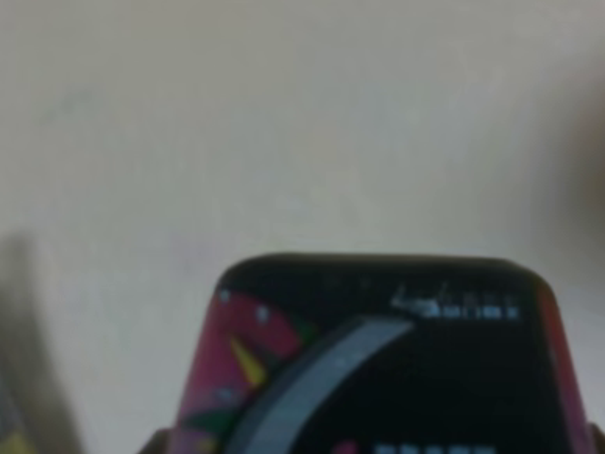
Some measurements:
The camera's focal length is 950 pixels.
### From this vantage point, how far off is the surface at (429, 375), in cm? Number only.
9.5

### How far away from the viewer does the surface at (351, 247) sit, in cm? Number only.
24.7

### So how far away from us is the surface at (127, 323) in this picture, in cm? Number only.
25.5

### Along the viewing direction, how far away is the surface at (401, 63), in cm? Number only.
24.0

